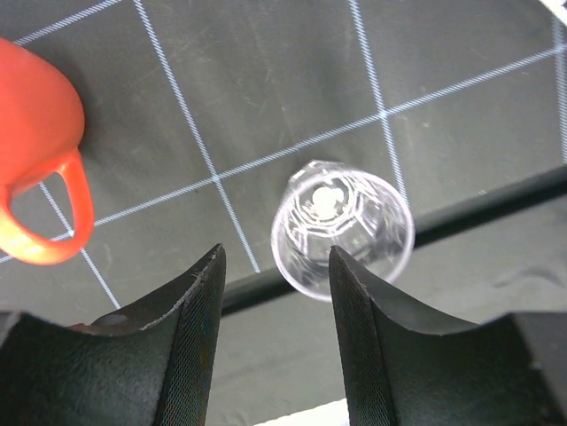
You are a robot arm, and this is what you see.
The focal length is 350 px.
Camera-wise, the point at x=373, y=383 or the point at x=456, y=48, which is closer? Tell me briefly. The point at x=373, y=383 is closest.
Find the depth of the point at x=112, y=318. I need it in centimeters. No need to be exact. Tell me briefly. I'd estimate 8 centimetres.
How far does the camera sit from the point at x=381, y=294 in centimeters? No need to be exact. Tell me briefly. Roughly 9 centimetres from the viewpoint.
